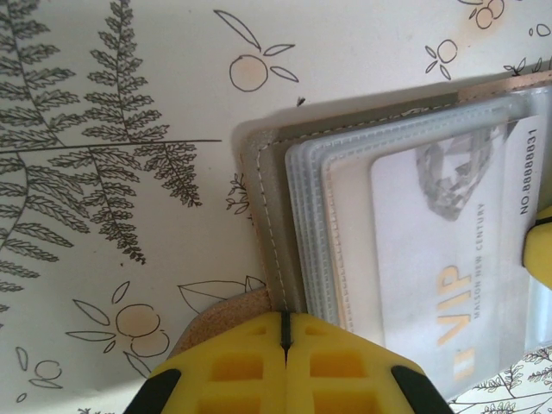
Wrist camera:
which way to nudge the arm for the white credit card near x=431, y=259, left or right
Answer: right
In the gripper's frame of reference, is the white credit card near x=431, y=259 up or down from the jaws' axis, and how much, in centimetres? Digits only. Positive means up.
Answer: 2.0
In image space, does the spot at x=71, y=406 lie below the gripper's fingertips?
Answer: yes
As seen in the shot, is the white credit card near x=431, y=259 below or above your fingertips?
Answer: above
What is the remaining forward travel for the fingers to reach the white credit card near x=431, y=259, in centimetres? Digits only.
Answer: 0.5
